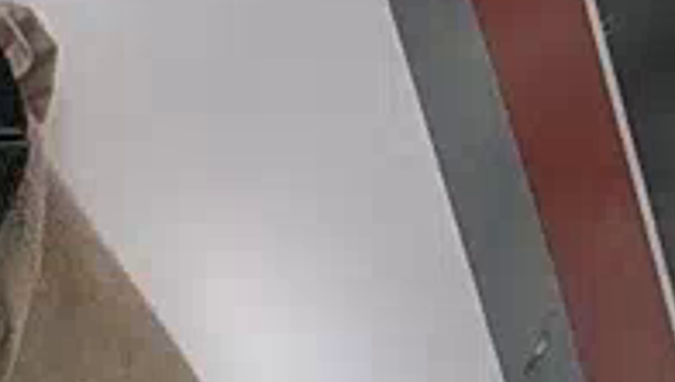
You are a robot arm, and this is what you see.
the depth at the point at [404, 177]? 558 millimeters
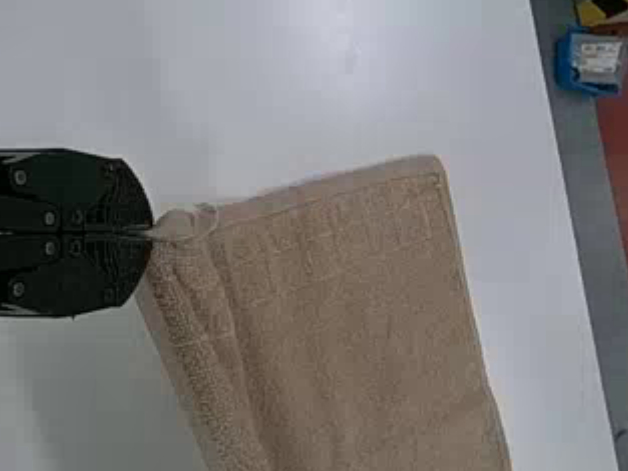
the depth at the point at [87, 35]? 272 millimeters
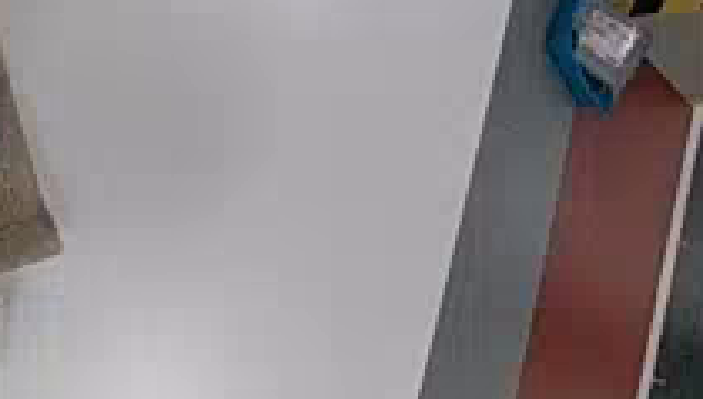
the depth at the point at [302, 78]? 291 millimeters
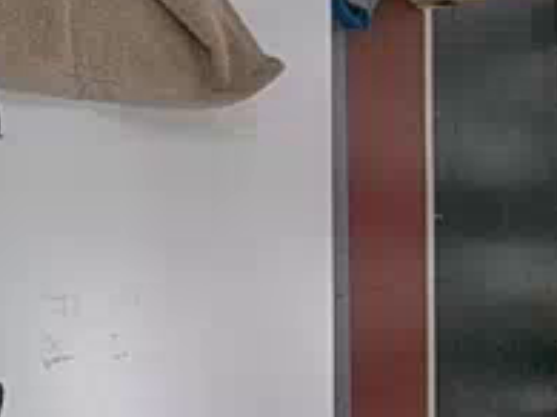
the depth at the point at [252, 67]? 459 millimeters
